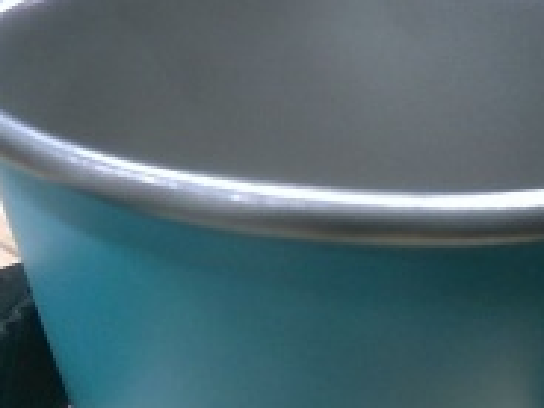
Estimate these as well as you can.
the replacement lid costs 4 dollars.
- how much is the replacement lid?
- the replacement lid is 4 dollars.
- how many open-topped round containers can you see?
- there is one.
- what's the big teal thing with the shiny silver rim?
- it's a round, open-topped container, like a cup or pot.
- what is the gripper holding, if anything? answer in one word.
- nothing
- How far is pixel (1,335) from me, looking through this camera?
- 72 mm
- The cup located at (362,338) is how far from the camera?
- 48 mm
